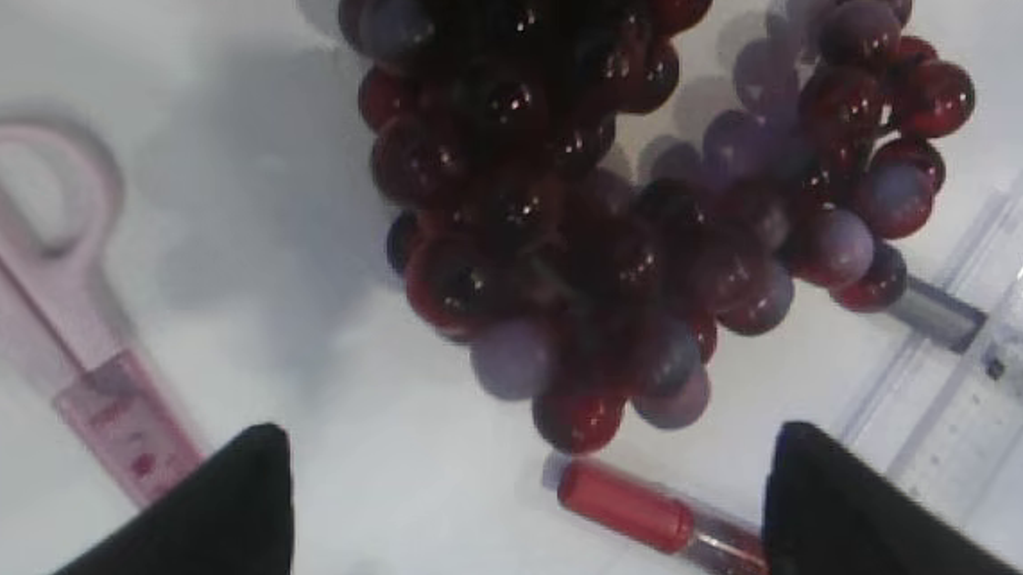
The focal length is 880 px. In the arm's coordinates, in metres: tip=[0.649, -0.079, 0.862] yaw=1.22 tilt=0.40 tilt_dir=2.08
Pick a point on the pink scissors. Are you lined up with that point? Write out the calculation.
Pink scissors: pixel (38, 307)
Going straight down, the gripper lands at: (421, 357)
Error right in the picture: about -0.080 m
Error up in the picture: about 0.014 m
Picture right, in the arm's axes = (cos(yaw), sin(yaw)) = (cos(1.22), sin(1.22)) = (0.344, 0.939)
Picture up, in the arm's axes = (-sin(yaw), cos(yaw)) = (-0.939, 0.344)
Move = error right * picture right + error up * picture up = -0.080 * (0.344, 0.939) + 0.014 * (-0.939, 0.344) = (-0.041, -0.070) m
Goal = tip + move = (0.649, -0.079) + (-0.041, -0.070) = (0.608, -0.149) m
Length of the move = sqrt((-0.041)^2 + (-0.070)^2) = 0.081 m
Lined up (within 0.02 m)? 0.081 >= 0.02, so no
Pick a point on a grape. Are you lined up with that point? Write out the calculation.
Grape: pixel (882, 285)
Going straight down, the gripper lands at: (421, 357)
Error right in the picture: about 0.106 m
Error up in the picture: about 0.019 m
Picture right, in the arm's axes = (cos(yaw), sin(yaw)) = (cos(1.22), sin(1.22)) = (0.344, 0.939)
Picture up, in the arm's axes = (-sin(yaw), cos(yaw)) = (-0.939, 0.344)
Move = error right * picture right + error up * picture up = 0.106 * (0.344, 0.939) + 0.019 * (-0.939, 0.344) = (0.019, 0.106) m
Goal = tip + move = (0.649, -0.079) + (0.019, 0.106) = (0.668, 0.027) m
Length of the move = sqrt(0.019^2 + 0.106^2) = 0.108 m
Lined up (within 0.02 m)? 0.108 >= 0.02, so no
